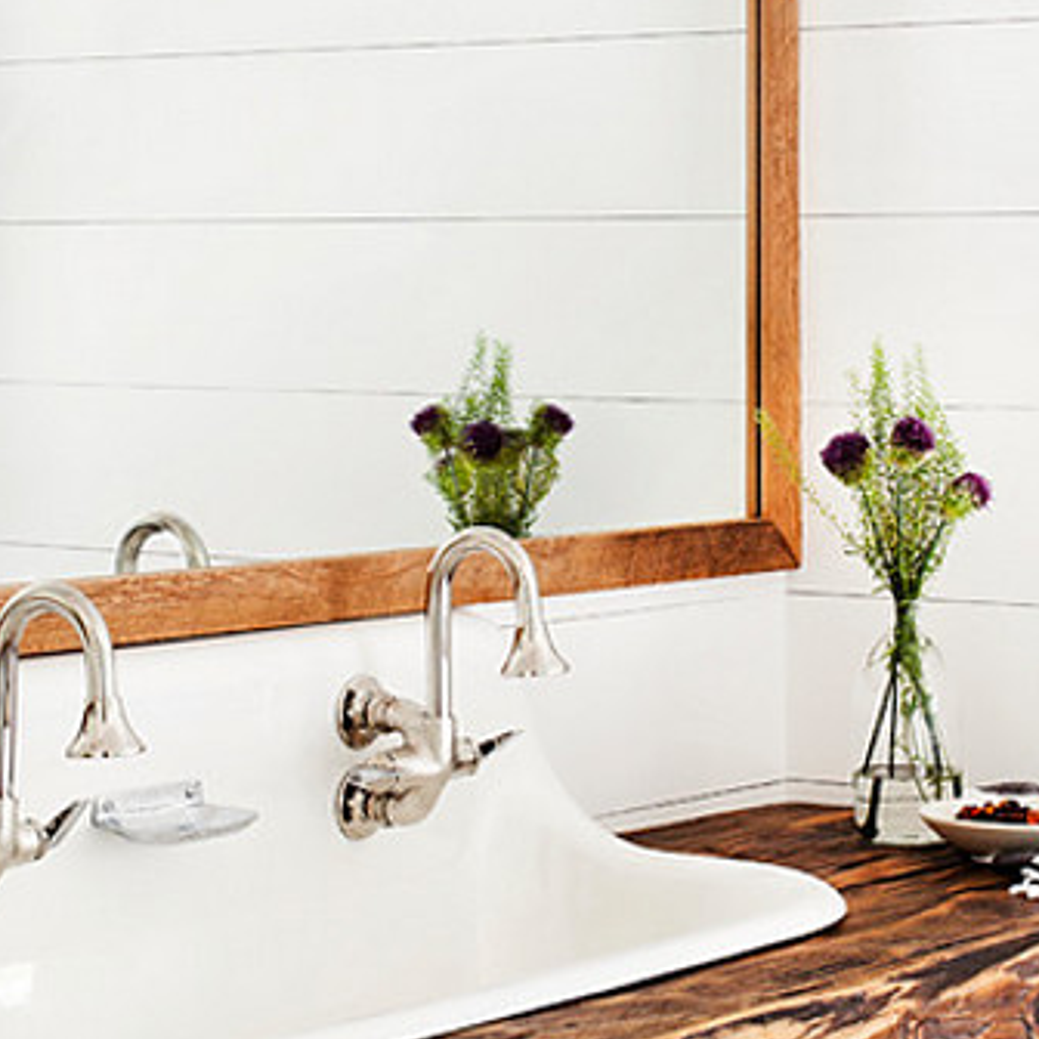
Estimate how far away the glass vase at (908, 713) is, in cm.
263.7
